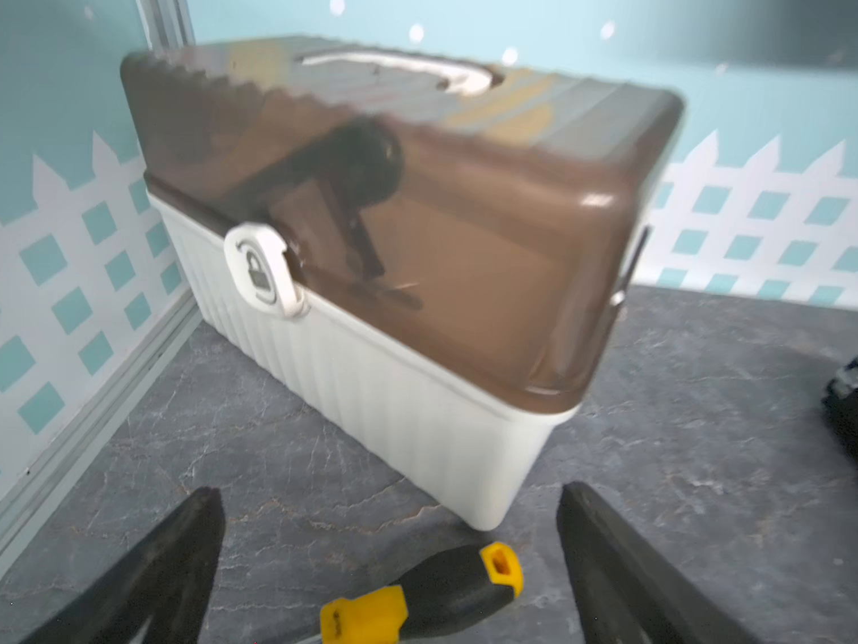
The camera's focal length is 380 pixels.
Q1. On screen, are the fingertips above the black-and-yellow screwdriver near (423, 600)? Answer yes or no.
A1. yes

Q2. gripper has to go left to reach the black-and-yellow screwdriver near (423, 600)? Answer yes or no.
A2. no

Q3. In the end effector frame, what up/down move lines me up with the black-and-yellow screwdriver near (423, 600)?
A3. down by 0.13m

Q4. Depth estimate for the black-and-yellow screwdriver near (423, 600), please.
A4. 0.19m

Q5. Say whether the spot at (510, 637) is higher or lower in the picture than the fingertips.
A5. lower

